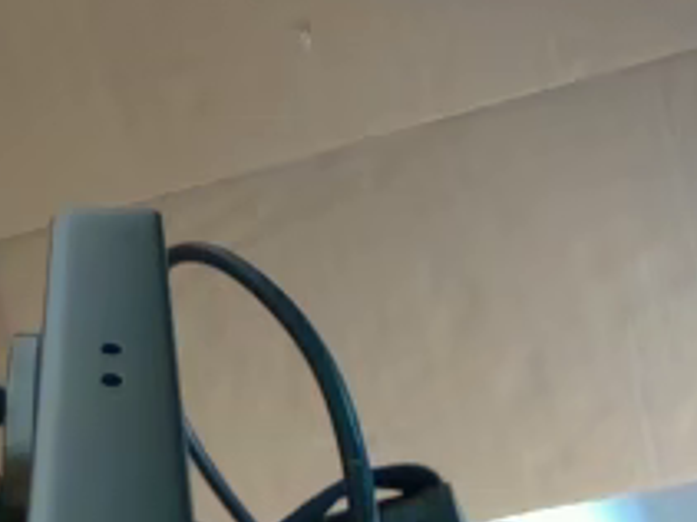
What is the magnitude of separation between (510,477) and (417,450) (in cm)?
9.2

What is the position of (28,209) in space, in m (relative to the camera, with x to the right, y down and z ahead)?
(-0.312, -0.049, 1.009)

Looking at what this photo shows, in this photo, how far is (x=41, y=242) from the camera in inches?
40.08

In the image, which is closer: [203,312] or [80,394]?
[80,394]

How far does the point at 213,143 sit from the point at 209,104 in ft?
0.124

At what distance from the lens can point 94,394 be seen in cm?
8.9

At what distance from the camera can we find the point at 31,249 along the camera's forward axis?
101.9cm

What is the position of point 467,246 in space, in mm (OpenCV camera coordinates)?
(104, -15, 1058)

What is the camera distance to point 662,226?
3.491ft

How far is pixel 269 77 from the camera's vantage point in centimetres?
100.1

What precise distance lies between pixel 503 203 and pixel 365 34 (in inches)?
8.00

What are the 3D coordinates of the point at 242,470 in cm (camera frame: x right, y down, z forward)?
(-11.0, 20.9, 109.0)

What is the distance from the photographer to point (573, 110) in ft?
3.379

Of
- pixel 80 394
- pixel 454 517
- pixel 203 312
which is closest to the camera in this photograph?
pixel 80 394

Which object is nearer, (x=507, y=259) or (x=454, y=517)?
(x=454, y=517)

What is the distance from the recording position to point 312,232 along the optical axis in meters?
1.042

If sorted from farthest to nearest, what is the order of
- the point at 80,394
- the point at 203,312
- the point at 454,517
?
the point at 203,312, the point at 454,517, the point at 80,394

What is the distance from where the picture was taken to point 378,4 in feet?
3.252

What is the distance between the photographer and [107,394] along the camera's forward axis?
3.52 inches

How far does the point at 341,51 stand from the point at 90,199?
0.275 metres

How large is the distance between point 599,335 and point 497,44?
11.51 inches

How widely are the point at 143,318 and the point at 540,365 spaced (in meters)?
1.018
